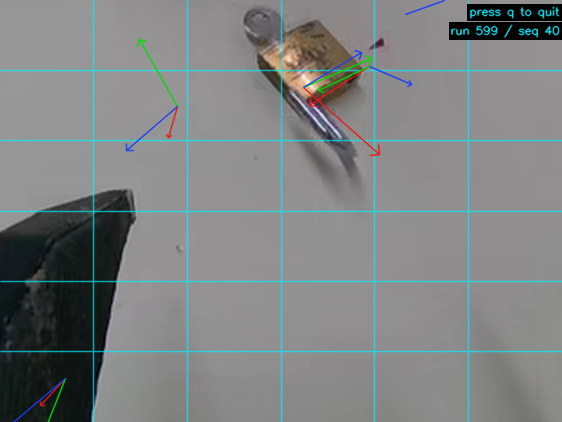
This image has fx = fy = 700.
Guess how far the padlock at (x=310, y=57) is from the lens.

20.8 centimetres

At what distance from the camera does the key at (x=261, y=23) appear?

22.0 centimetres

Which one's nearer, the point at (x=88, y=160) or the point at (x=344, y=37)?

The point at (x=88, y=160)

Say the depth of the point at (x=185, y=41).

21.4 centimetres

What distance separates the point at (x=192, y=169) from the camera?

19.4 centimetres

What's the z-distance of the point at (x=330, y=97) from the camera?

20.9 centimetres

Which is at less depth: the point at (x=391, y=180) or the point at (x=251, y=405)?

The point at (x=251, y=405)

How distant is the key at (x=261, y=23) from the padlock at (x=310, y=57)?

2.4 centimetres

